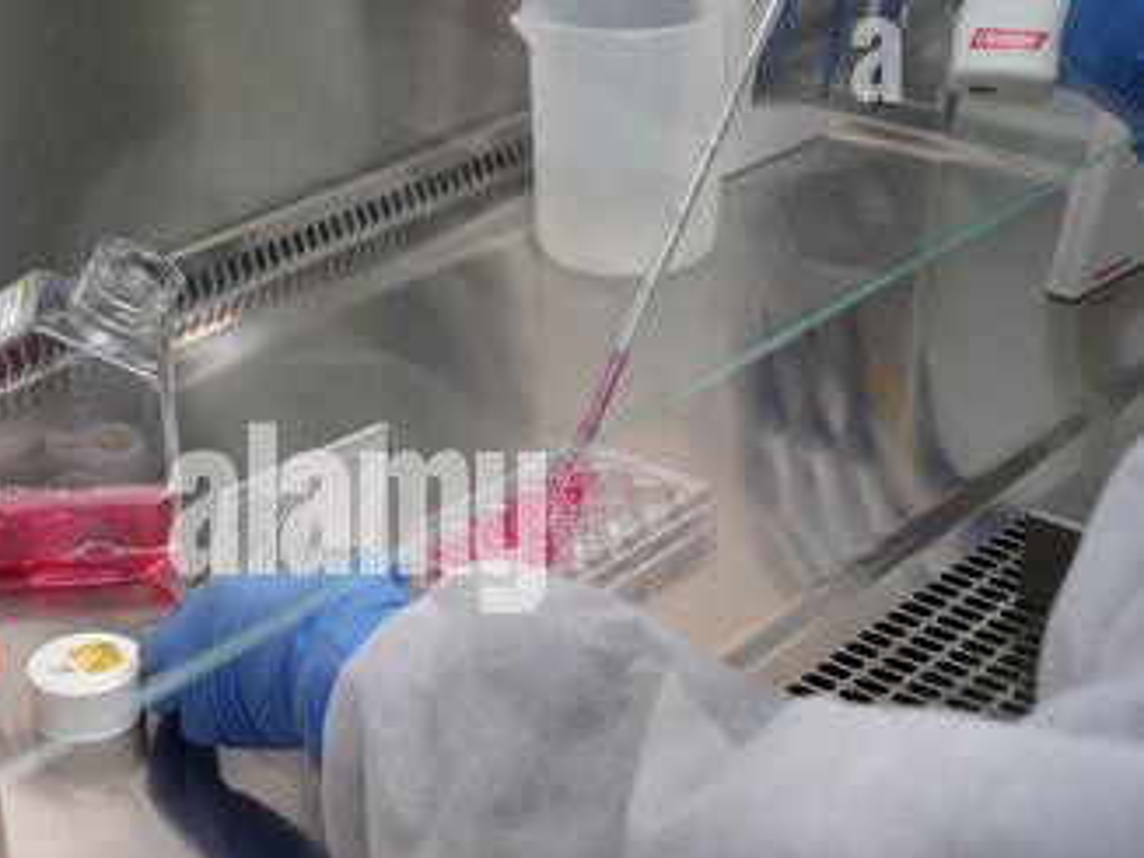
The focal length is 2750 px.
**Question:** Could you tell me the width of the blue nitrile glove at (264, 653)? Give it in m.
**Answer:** 0.091m

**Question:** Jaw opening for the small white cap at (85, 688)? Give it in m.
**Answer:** 0.040m

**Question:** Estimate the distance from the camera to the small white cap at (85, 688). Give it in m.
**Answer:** 0.963m

